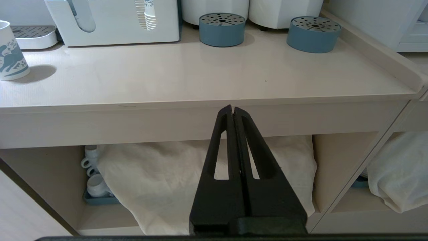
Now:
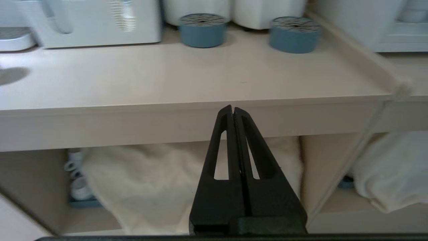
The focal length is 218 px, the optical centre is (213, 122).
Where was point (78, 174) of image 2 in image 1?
[93, 171]
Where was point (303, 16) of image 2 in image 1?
[320, 16]
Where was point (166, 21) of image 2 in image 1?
[185, 20]
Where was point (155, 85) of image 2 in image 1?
[180, 83]
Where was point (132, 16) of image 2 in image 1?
[153, 15]
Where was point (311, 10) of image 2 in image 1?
[327, 10]
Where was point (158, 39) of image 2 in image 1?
[178, 38]
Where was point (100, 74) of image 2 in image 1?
[124, 72]
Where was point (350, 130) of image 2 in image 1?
[370, 129]
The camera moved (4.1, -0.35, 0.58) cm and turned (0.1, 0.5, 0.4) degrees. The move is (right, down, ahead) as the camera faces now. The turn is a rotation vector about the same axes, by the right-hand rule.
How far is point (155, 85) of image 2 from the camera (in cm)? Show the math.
Same point in image 1: (180, 83)
Lens distortion: small
With the camera's turn undone = (180, 83) rotated by (-0.1, -0.5, -0.4) degrees = (178, 84)
Parallax in x = 178 - 155 = 23 px
Pixels from centre = 178 - 213 = -35 px
Depth = (focal length · move right - pixels from centre · move ahead) / parallax = (218 · 4.1 - (-35) · 0.58) / 23 = (893.8 - (-20.3)) / 23 = 914.1 / 23 = 39.7 cm
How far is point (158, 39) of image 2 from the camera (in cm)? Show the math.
Same point in image 1: (178, 38)
Lens distortion: small
With the camera's turn undone = (178, 38) rotated by (-0.1, -0.5, -0.4) degrees = (175, 39)
Parallax in x = 175 - 158 = 17 px
Pixels from centre = 175 - 213 = -38 px
Depth = (focal length · move right - pixels from centre · move ahead) / parallax = (218 · 4.1 - (-38) · 0.58) / 17 = (893.8 - (-22.04)) / 17 = 915.84 / 17 = 53.9 cm
